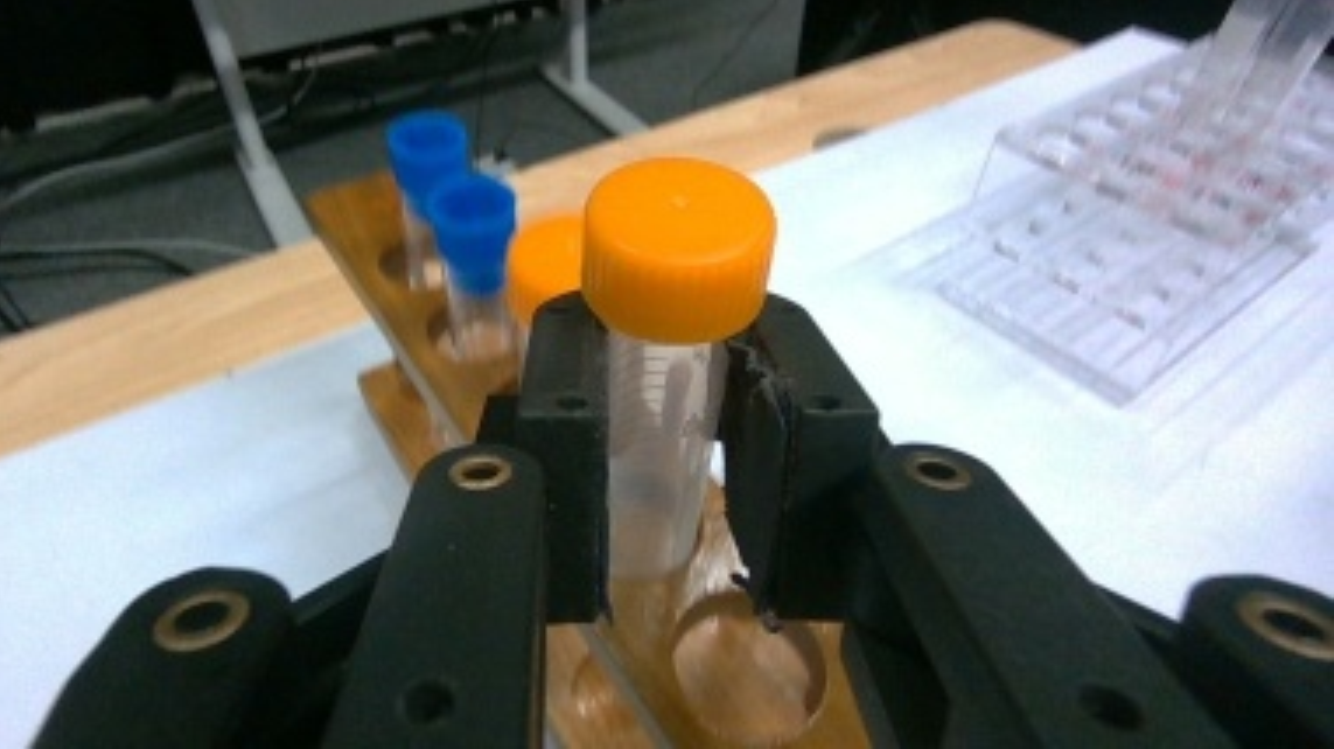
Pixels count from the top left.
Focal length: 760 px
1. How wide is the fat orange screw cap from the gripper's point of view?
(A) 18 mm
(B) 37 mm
A
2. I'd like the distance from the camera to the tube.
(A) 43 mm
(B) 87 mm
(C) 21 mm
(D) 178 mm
B
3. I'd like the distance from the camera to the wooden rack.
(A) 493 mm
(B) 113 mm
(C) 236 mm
B
